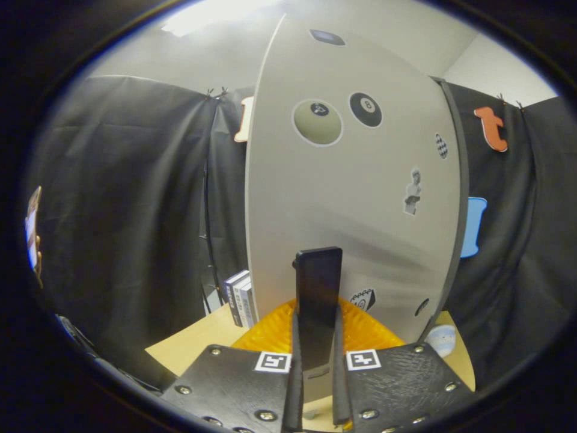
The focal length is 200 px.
Question: I want to know how far the point at (243, 143) is from the camera. I need it in inches. Digits only.
Answer: 33.0

Question: Estimate the distance from the camera to the point at (395, 362). I need it in inches. Digits only.
Answer: 1.9

Question: Between the point at (395, 362) and the point at (249, 338), what's the distance? I need it in inches. Digits only.
Answer: 3.0

Question: Looking at this photo, what's the depth of the point at (249, 338)? I need it in inches. Digits only.
Answer: 3.5

Question: Check whether the distance from the camera to the point at (229, 167) exceeds 20 inches. Answer yes or no.
Answer: Yes.

Question: Give an estimate of the distance between the point at (257, 356) and the point at (243, 143). I need it in inches. Digits only.
Answer: 36.1

